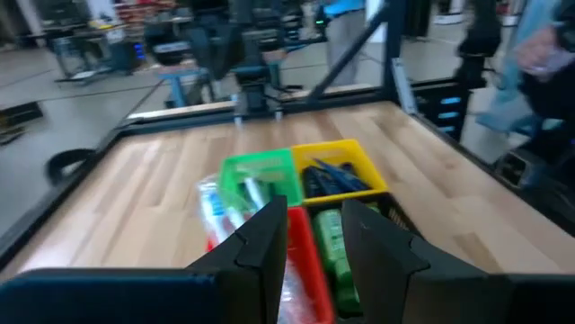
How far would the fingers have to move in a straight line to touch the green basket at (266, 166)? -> 0.395 m
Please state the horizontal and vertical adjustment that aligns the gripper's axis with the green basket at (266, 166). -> 0.051 m left, 0.118 m down
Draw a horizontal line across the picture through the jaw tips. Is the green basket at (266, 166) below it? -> no
